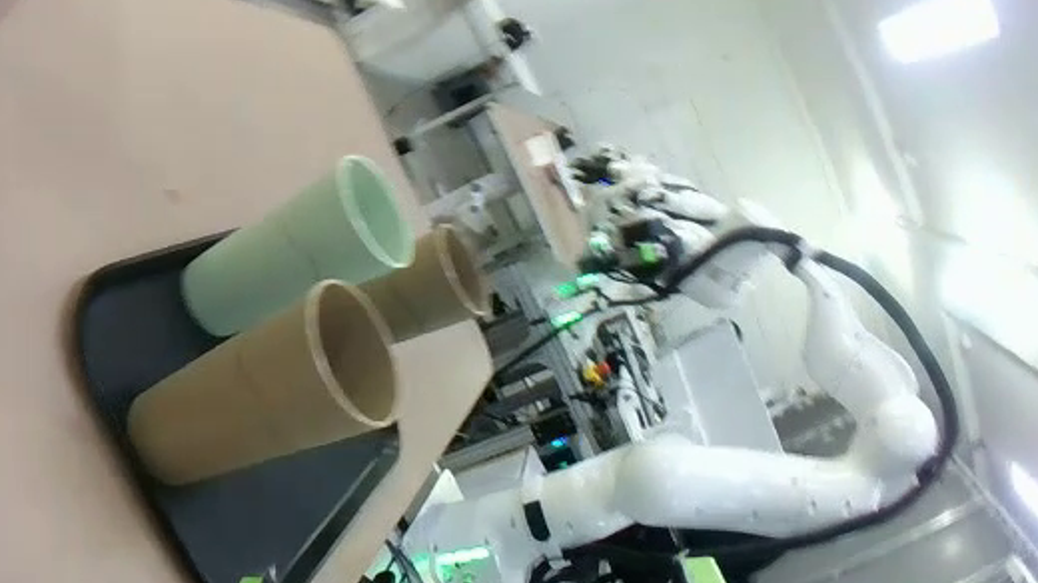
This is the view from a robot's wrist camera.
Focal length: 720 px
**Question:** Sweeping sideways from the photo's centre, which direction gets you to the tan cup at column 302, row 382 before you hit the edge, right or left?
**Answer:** left

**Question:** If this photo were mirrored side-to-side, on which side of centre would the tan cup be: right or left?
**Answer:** right

